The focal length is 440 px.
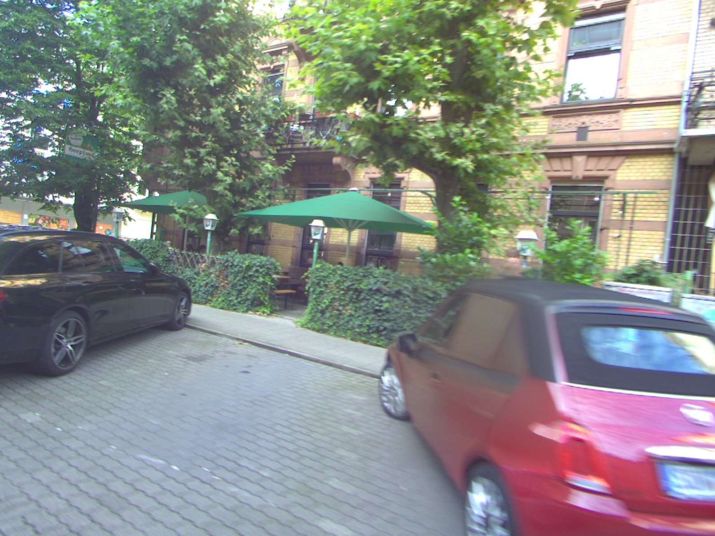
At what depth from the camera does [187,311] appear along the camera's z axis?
7692mm

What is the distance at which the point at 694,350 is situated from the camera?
2.28 metres

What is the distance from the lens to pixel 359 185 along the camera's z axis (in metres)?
13.0

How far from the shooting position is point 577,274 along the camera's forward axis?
642 centimetres

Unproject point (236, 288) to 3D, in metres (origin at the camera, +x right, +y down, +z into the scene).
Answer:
(-2.73, 0.44, 9.78)

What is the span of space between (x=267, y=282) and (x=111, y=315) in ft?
10.9

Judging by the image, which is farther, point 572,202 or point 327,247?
point 327,247

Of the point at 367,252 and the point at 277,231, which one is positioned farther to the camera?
the point at 277,231

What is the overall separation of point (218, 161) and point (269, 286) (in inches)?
129

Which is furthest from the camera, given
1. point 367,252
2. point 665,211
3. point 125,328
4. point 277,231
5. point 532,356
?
point 277,231

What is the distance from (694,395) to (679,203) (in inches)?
348

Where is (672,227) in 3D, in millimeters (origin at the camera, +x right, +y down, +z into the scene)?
(6303, -785, 9280)

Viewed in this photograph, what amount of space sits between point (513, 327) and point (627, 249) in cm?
866

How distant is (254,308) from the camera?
9640mm

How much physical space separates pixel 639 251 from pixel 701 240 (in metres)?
1.01

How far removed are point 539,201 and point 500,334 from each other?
7347 mm

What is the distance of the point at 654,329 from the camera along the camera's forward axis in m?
2.32

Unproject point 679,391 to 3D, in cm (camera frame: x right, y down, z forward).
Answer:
(145, 54, 207)

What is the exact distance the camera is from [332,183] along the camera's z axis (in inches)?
528

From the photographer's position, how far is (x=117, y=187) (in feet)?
46.2

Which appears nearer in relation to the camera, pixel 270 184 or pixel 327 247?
pixel 270 184

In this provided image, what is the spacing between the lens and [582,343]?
2220mm

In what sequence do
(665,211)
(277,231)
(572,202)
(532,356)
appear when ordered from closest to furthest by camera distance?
(532,356)
(665,211)
(572,202)
(277,231)
